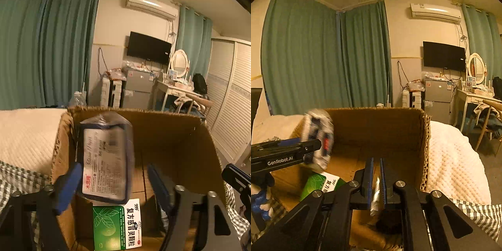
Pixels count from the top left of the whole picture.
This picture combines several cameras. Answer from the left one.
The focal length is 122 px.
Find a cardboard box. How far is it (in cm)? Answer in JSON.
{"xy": [168, 136], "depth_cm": 24.3}
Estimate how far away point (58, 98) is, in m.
1.911
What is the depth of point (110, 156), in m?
0.171
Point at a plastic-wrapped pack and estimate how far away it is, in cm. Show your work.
Pixel: (105, 155)
Edge pixels: (78, 155), (134, 159)
Apparent size = sqrt((134 - 78)^2 + (159 - 155)^2) = 56 px
Real size: about 8.0 cm
Distance from the camera = focal length * real size / apparent size = 122 * 8.0 / 56 = 17.4 cm
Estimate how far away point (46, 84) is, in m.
1.697
